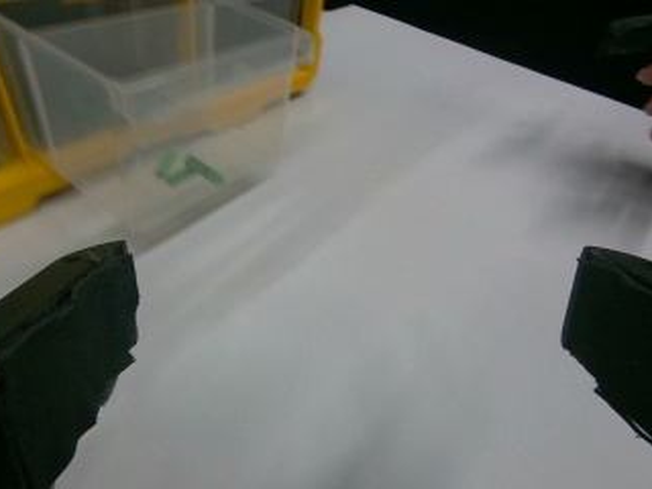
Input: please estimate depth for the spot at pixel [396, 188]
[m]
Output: 0.327 m
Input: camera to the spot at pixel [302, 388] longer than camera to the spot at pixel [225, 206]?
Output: no
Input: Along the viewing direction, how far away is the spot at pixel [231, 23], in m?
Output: 0.260 m
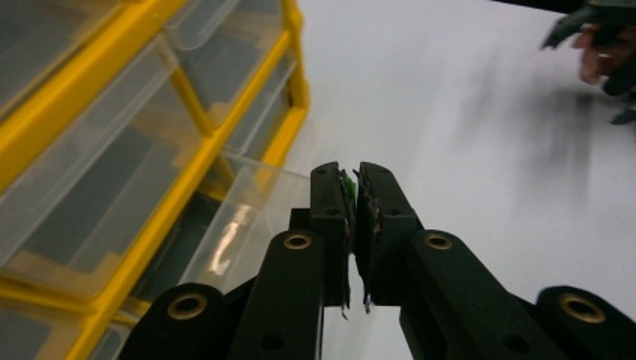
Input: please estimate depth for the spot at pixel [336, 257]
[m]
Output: 0.080 m
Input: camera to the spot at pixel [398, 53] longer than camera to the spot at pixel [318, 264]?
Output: yes
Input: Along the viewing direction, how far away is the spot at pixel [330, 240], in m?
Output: 0.080 m
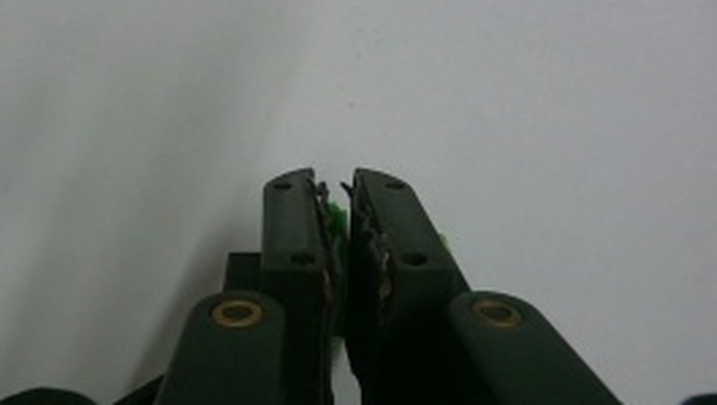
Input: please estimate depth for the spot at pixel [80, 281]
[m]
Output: 0.108 m
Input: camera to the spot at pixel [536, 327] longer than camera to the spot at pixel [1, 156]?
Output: no
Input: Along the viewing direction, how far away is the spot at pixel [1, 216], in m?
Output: 0.109 m
